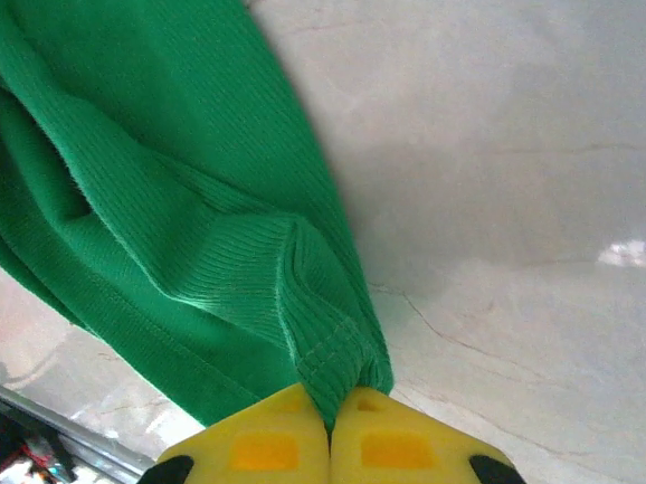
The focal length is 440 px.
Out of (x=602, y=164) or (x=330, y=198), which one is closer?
(x=602, y=164)

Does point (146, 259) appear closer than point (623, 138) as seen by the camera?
No

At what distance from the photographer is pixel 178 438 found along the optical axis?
260mm

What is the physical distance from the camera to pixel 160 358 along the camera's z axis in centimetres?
17.3

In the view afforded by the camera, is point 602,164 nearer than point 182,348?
Yes

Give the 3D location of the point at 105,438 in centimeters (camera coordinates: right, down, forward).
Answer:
(-16.8, 15.2, 33.6)

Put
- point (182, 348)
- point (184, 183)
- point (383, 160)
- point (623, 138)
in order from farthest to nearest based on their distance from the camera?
point (182, 348) > point (184, 183) > point (383, 160) > point (623, 138)

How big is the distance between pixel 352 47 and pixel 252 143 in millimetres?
38

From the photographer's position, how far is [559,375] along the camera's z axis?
0.11 m

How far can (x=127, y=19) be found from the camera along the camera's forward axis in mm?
123

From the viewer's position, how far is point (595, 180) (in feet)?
0.29

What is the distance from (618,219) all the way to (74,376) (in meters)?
0.33

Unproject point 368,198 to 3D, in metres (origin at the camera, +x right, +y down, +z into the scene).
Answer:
(0.012, -0.011, 0.116)

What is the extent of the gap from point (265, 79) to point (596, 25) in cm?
7.2

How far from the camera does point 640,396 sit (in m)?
0.10

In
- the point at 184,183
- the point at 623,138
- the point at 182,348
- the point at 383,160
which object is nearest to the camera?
the point at 623,138

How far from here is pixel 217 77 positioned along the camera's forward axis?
117 mm

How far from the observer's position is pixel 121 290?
17.2 centimetres

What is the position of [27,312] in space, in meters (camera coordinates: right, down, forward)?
(-0.197, 0.047, 0.289)

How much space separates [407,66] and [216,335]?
0.368 ft

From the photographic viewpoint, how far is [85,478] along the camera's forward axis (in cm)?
41.6

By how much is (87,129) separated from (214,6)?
52 millimetres

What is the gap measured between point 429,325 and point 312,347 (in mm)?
48
